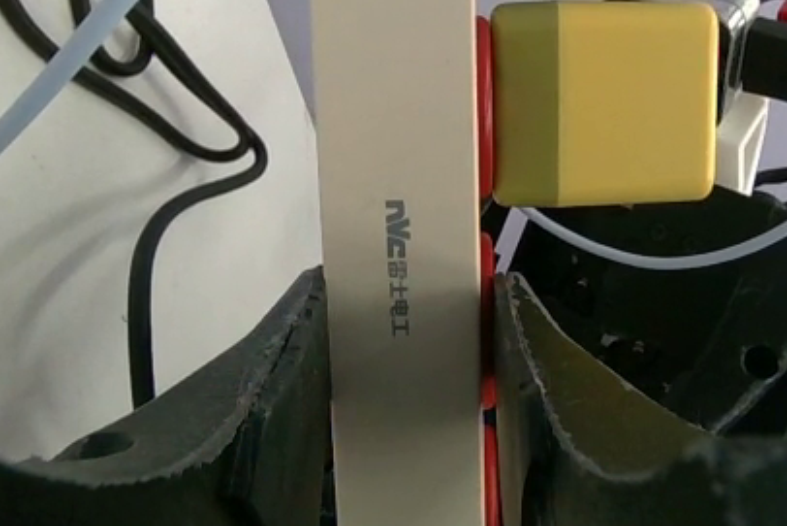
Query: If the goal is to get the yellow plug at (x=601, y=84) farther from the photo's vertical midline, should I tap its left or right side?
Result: left
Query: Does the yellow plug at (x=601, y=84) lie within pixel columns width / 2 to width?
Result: yes
